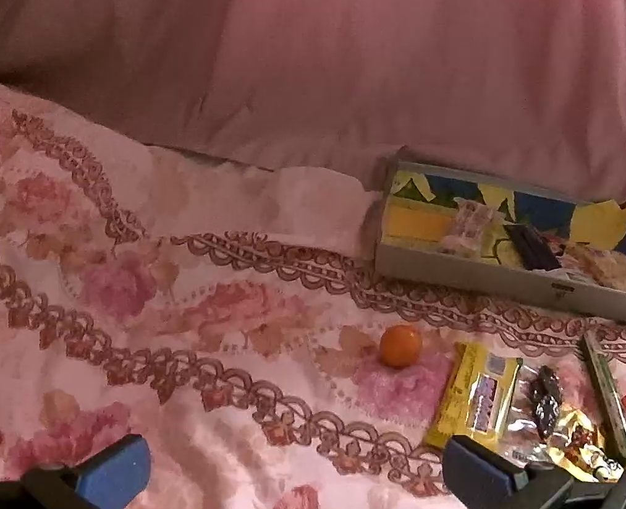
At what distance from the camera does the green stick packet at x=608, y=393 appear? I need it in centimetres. About 30.0 centimetres from the camera.
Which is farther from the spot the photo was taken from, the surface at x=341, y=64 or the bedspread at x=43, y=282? The more distant is the surface at x=341, y=64.
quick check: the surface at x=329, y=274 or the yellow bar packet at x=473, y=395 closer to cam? Going with the yellow bar packet at x=473, y=395.
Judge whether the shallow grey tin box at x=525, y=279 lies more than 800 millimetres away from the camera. no
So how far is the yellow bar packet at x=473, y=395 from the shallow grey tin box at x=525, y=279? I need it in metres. They're about 0.142 metres apart.
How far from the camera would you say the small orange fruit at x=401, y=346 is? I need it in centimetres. It's about 34.1 centimetres away.
